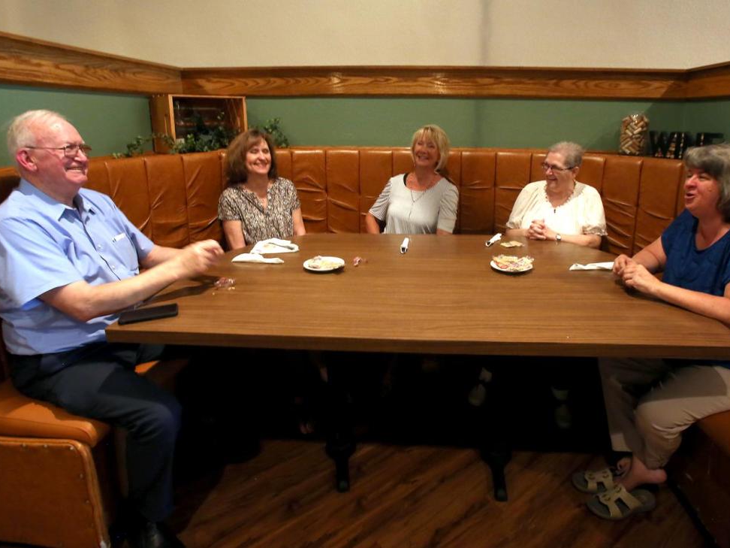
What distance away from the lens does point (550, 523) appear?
1.70 meters

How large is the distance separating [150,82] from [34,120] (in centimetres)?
175

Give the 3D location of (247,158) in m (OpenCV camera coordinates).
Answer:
(-0.57, -0.57, 2.58)

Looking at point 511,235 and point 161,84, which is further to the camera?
point 161,84

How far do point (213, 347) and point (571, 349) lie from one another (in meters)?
1.51

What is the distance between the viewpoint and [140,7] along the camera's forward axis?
356 cm

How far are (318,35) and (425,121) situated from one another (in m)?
0.93

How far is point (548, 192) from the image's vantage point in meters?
2.46

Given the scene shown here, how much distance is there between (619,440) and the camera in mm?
1859

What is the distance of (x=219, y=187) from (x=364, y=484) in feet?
6.43

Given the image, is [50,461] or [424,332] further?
[50,461]

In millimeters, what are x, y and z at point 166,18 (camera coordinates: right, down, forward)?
(-1326, -1716, 3557)

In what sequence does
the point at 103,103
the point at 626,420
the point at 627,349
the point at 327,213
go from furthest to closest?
the point at 327,213, the point at 103,103, the point at 626,420, the point at 627,349

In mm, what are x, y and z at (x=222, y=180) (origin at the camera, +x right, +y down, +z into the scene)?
(-844, -557, 3140)

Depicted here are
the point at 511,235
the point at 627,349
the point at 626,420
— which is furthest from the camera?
the point at 511,235

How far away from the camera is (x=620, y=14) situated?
10.2 feet

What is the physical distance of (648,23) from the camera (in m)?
3.09

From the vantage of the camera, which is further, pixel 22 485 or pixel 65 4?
pixel 65 4

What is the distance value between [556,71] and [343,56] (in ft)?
4.58

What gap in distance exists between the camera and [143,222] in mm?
2589

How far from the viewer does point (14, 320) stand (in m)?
1.57

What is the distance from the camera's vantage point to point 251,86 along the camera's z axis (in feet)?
11.5

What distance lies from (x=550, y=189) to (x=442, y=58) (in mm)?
1445
